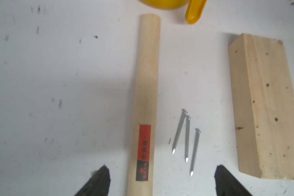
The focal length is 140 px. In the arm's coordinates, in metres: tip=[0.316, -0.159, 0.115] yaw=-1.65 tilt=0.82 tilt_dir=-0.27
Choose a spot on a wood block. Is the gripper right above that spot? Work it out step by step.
Wood block: at (265, 104)
Where the gripper would land: (148, 159)
Offset right in the image ≈ 0.162 m
Offset up in the image ≈ 0.065 m
Image right, in the arm's axes = (cos(yaw), sin(yaw)) = (cos(-1.65), sin(-1.65)) = (-0.079, -0.997)
Image up, in the arm's axes = (-sin(yaw), cos(yaw)) = (0.997, -0.079)
Move = offset right × image right + offset up × image up = 0.162 × (-0.079, -0.997) + 0.065 × (0.997, -0.079) = (0.052, -0.167) m
New position = tip + move = (0.316, -0.159) + (0.052, -0.167) = (0.368, -0.326) m
Length of the move = √(0.052² + (-0.167)²) = 0.175 m
Lined up (within 0.02 m)? 0.175 ≥ 0.02, so no
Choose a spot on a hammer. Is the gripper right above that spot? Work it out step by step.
Hammer: at (147, 92)
Where the gripper would land: (148, 159)
Offset right in the image ≈ -0.005 m
Offset up in the image ≈ 0.083 m
Image right, in the arm's axes = (cos(yaw), sin(yaw)) = (cos(-1.65), sin(-1.65)) = (-0.079, -0.997)
Image up, in the arm's axes = (-sin(yaw), cos(yaw)) = (0.997, -0.079)
Move = offset right × image right + offset up × image up = -0.005 × (-0.079, -0.997) + 0.083 × (0.997, -0.079) = (0.083, -0.002) m
New position = tip + move = (0.316, -0.159) + (0.083, -0.002) = (0.399, -0.161) m
Length of the move = √(0.083² + (-0.002)²) = 0.083 m
Lined up (within 0.02 m)? 0.083 ≥ 0.02, so no
